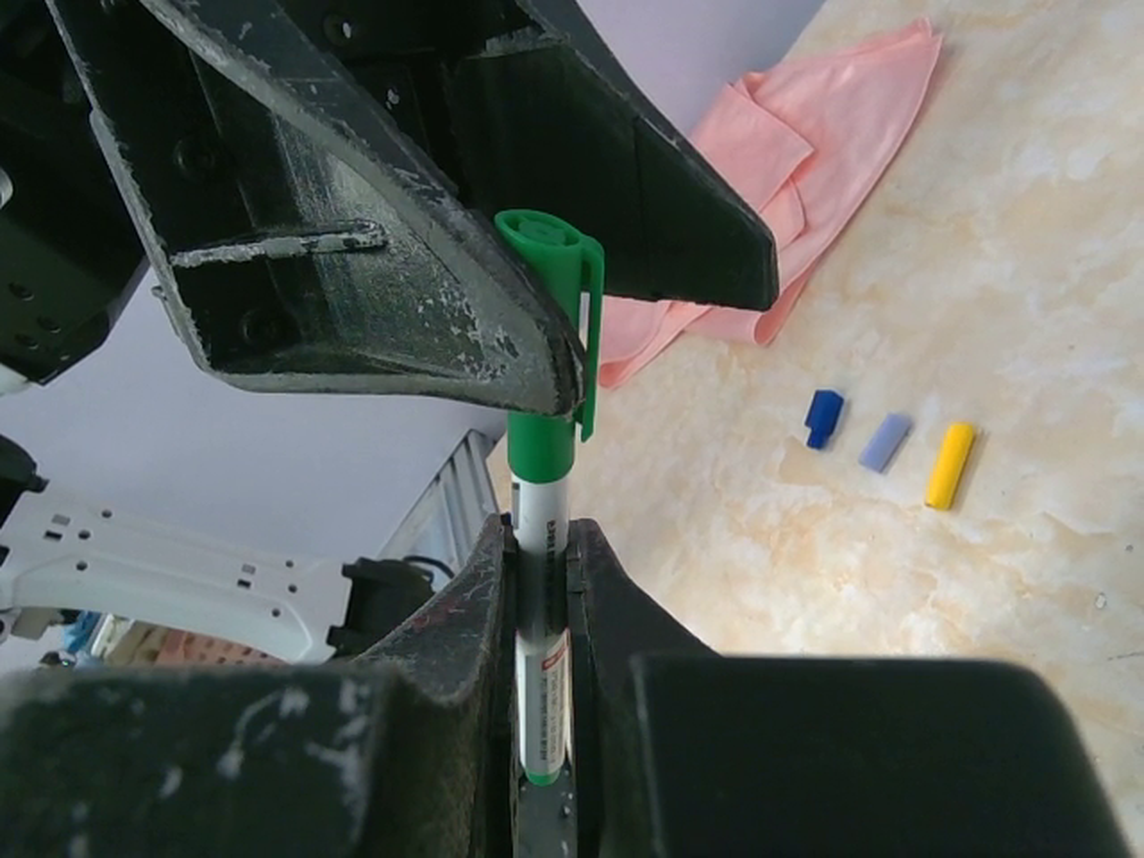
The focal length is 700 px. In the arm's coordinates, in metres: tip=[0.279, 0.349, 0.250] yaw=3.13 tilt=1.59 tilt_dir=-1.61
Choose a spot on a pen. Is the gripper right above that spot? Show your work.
Pen: pixel (558, 251)
Going straight down, the gripper lands at: (554, 529)
Offset right in the image ~ 0.055 m
Offset up in the image ~ -0.006 m (measured in the arm's xy plane; from this camera angle, the point appears above the landing spot)
Image right, in the arm's axes = (cos(yaw), sin(yaw)) = (cos(3.13), sin(3.13)) = (-1.000, 0.012)
Image up, in the arm's axes = (-sin(yaw), cos(yaw)) = (-0.012, -1.000)
Move = offset right * image right + offset up * image up = 0.055 * (-1.000, 0.012) + (-0.006) * (-0.012, -1.000) = (-0.055, 0.007) m
Target = tip + move = (0.279, 0.349) + (-0.055, 0.007) = (0.224, 0.356) m
Distance to move = sqrt((-0.055)**2 + 0.007**2) = 0.055 m
Lined up (within 0.02 m)? 0.055 >= 0.02, so no
